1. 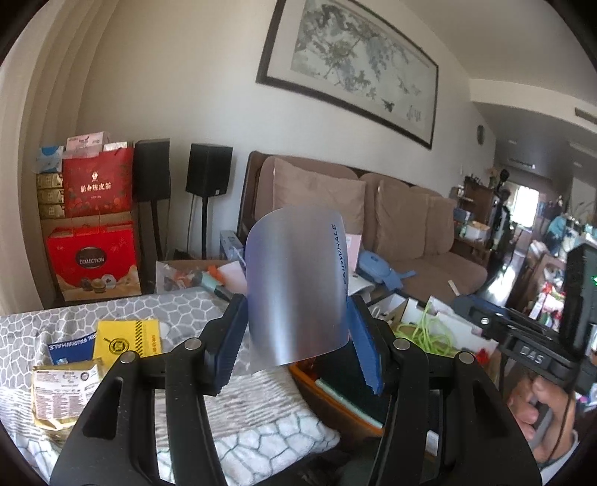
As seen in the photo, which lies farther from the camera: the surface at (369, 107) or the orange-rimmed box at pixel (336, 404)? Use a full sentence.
Out of the surface at (369, 107) and the orange-rimmed box at pixel (336, 404), the one further from the camera is the surface at (369, 107).
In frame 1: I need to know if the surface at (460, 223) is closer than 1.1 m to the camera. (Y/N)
N
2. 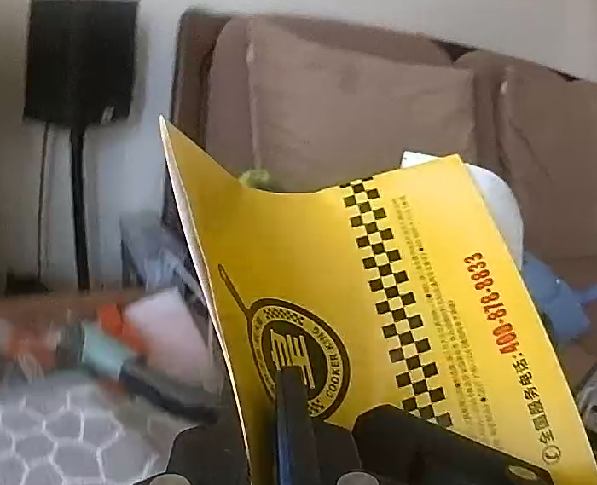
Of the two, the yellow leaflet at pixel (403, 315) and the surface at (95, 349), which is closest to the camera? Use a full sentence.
Weighing the yellow leaflet at pixel (403, 315) against the surface at (95, 349) for camera distance, the nearer is the yellow leaflet at pixel (403, 315).
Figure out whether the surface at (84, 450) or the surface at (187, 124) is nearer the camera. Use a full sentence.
Looking at the surface at (187, 124) and the surface at (84, 450), the camera sits closer to the surface at (84, 450).
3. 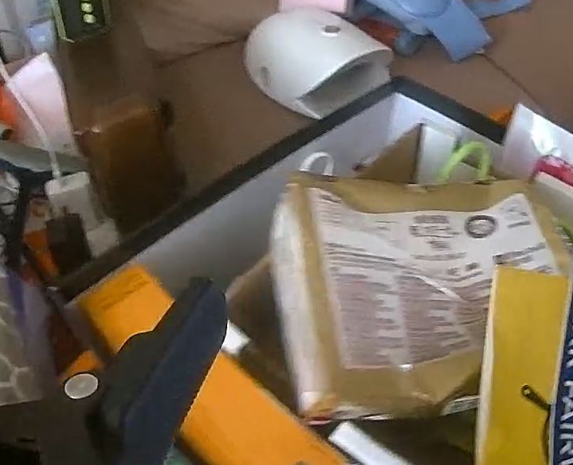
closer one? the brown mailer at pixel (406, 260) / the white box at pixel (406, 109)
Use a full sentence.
Between the brown mailer at pixel (406, 260) and the white box at pixel (406, 109), the lens is nearest to the brown mailer.
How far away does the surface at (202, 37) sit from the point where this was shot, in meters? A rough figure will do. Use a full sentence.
The camera sees the surface at (202, 37) at a depth of 0.74 m.
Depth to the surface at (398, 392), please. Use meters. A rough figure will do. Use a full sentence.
In this image, the depth of the surface at (398, 392) is roughly 0.16 m.
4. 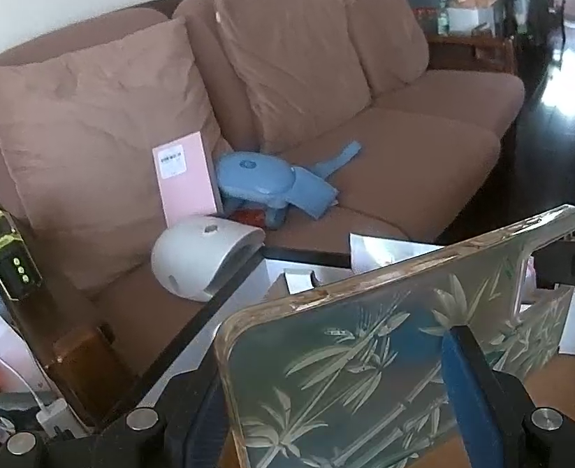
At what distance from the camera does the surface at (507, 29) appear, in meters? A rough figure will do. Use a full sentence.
The surface at (507, 29) has a depth from the camera of 2.67 m.
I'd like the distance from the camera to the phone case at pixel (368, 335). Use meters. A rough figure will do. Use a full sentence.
The phone case at pixel (368, 335) has a depth from the camera of 0.11 m.
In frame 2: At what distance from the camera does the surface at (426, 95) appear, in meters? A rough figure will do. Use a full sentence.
The surface at (426, 95) has a depth from the camera of 1.03 m.
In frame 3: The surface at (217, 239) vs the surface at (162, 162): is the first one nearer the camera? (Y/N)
Y
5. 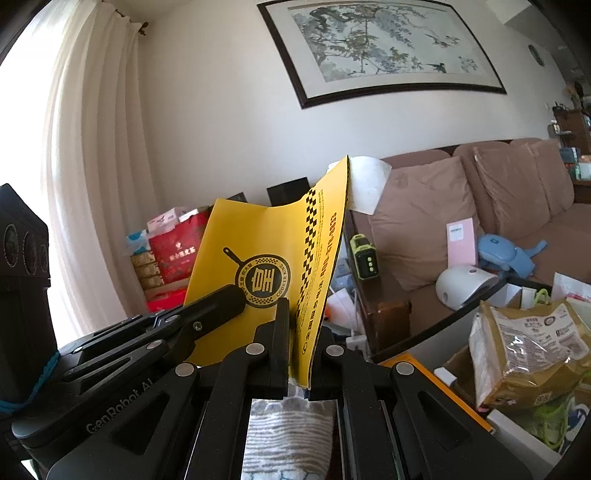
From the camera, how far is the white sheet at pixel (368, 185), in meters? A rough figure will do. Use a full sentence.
The picture puts the white sheet at pixel (368, 185) at a depth of 0.11 m.
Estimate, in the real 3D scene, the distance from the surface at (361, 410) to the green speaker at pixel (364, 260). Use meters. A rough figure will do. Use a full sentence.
Between the surface at (361, 410) and the green speaker at pixel (364, 260), the distance is 0.54 m.
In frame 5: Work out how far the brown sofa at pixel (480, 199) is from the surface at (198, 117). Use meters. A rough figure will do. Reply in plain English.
Straight-line distance, the brown sofa at pixel (480, 199) to the surface at (198, 117): 1.52 m.
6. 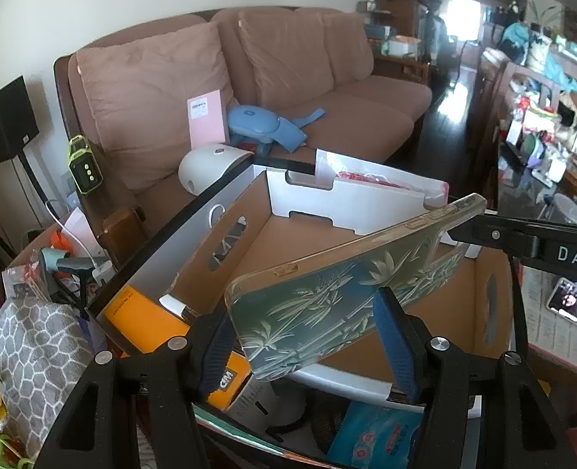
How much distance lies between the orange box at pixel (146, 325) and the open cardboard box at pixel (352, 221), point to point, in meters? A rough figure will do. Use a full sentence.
The actual distance between the orange box at pixel (146, 325) and the open cardboard box at pixel (352, 221) is close to 0.22 m.
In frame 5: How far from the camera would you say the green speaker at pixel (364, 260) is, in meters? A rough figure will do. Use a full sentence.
Measured from the camera, the green speaker at pixel (364, 260) is 0.56 m away.
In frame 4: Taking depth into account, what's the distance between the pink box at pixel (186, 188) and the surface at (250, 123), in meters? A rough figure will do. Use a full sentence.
The direct distance between the pink box at pixel (186, 188) and the surface at (250, 123) works out to 0.41 m.
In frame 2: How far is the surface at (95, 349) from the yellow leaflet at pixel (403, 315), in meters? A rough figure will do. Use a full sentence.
The estimated distance from the yellow leaflet at pixel (403, 315) to the surface at (95, 349) is 0.57 m.
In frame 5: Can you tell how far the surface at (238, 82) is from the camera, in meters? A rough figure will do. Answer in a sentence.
The distance between the camera and the surface at (238, 82) comes out to 1.00 m.
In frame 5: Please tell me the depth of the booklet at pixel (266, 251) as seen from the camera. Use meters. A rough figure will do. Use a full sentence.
The distance from the camera to the booklet at pixel (266, 251) is 0.15 m.
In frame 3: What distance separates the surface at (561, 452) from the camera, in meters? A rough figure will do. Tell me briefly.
The depth of the surface at (561, 452) is 0.14 m.
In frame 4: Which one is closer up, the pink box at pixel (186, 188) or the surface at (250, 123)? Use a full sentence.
Comparing how far the pink box at pixel (186, 188) and the surface at (250, 123) are from the camera, the nearer is the pink box at pixel (186, 188).
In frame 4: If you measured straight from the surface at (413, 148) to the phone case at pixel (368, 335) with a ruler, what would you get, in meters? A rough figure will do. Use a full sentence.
The straight-line distance between the surface at (413, 148) and the phone case at pixel (368, 335) is 1.08 m.
